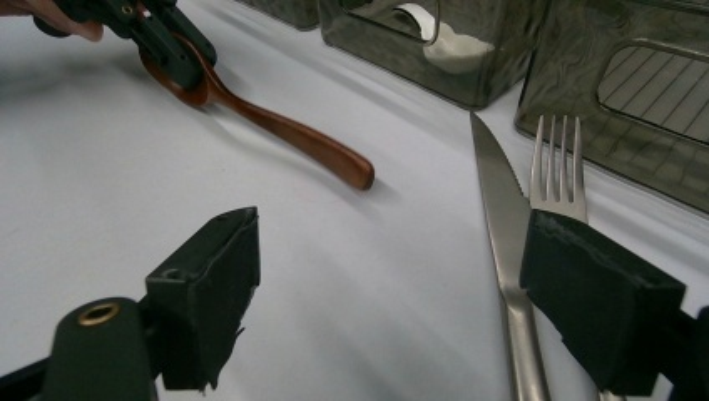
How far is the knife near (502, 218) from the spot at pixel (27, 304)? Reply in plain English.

Straight-line distance, the knife near (502, 218) to the spot at pixel (27, 304): 210 millimetres.

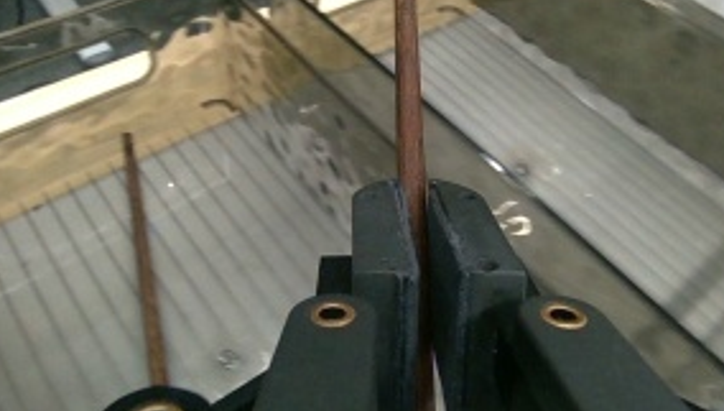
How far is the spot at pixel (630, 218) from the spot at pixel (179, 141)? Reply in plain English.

Straight-line distance, the spot at pixel (630, 218) to the spot at pixel (179, 141): 231 millimetres.

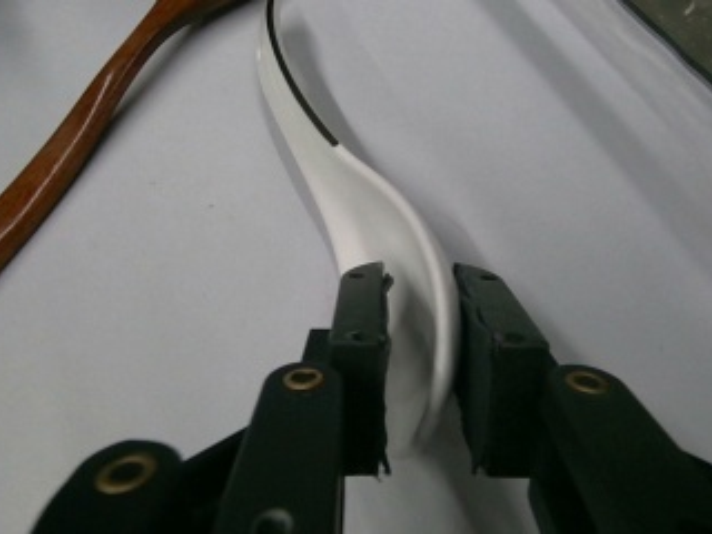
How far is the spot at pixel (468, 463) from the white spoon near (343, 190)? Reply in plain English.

Straight-line distance, the spot at pixel (468, 463) to the white spoon near (343, 190): 65 millimetres.

